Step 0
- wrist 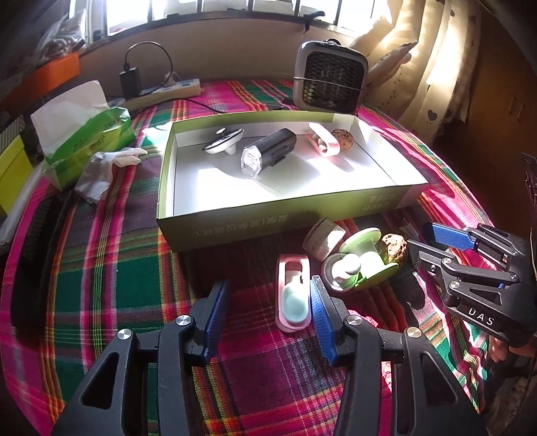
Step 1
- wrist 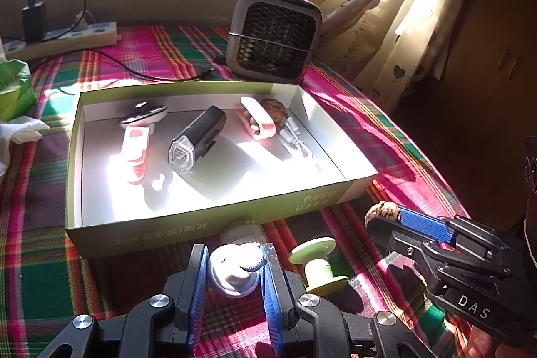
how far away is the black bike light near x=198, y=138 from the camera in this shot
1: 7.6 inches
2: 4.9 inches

1

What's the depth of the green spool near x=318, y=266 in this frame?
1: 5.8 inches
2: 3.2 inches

1

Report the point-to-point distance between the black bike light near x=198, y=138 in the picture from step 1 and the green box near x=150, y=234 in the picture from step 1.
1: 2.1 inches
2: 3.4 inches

2

